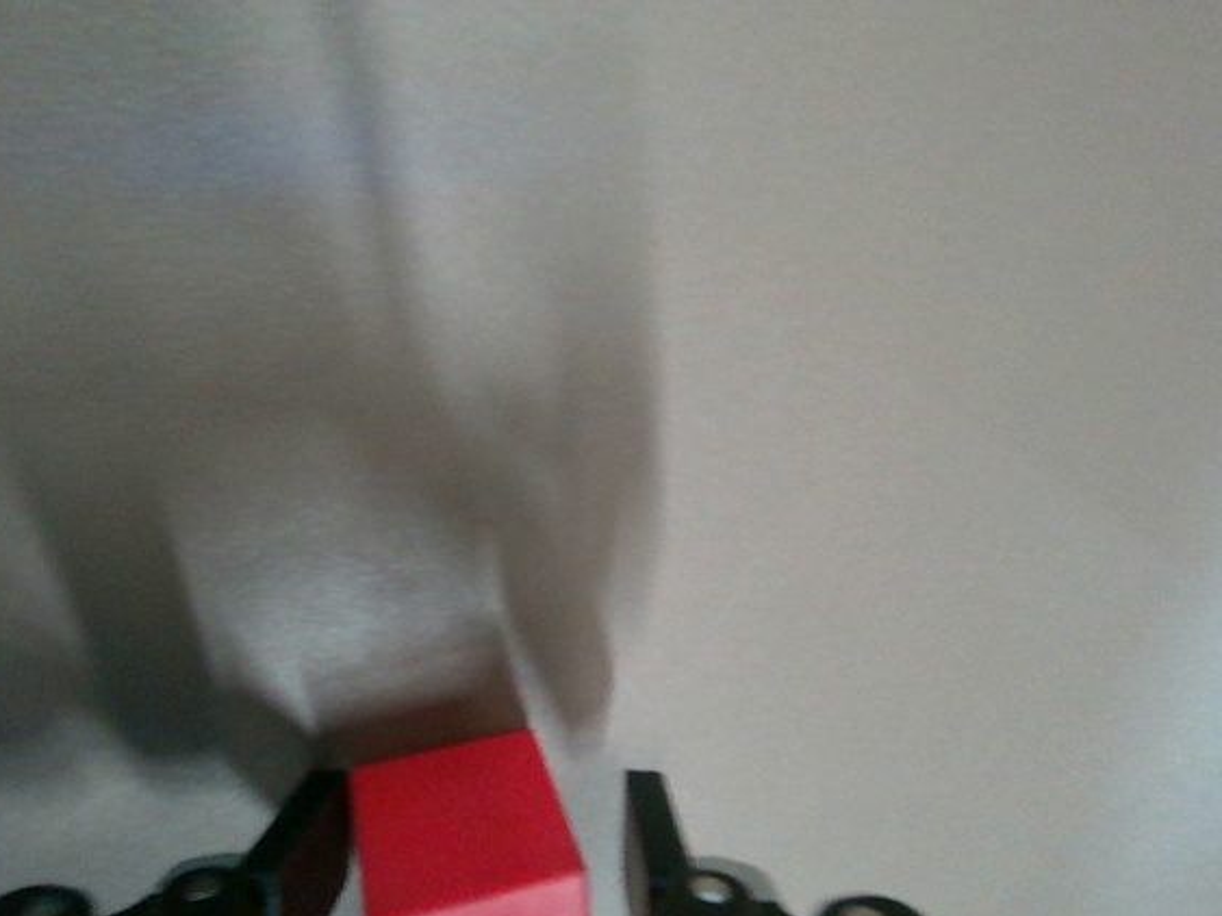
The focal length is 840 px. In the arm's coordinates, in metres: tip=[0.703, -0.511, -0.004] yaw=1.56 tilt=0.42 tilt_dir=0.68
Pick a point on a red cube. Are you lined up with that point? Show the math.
Red cube: at (469, 891)
Where the gripper would land: (481, 848)
Error right in the image ≈ -0.008 m
Error up in the image ≈ 0.024 m (as if seen from straight overhead; perspective puts the point's pixel below the landing spot)
Image right, in the arm's axes = (cos(yaw), sin(yaw)) = (cos(1.56), sin(1.56)) = (0.011, 1.000)
Image up, in the arm's axes = (-sin(yaw), cos(yaw)) = (-1.000, 0.011)
Move = error right · image right + error up · image up = -0.008 · (0.011, 1.000) + 0.024 · (-1.000, 0.011) = (-0.024, -0.008) m
Goal = tip + move = (0.703, -0.511) + (-0.024, -0.008) = (0.679, -0.519) m
Distance to move = √((-0.024)² + (-0.008)²) = 0.025 m
Lined up (within 0.02 m)? 0.025 ≥ 0.02, so no
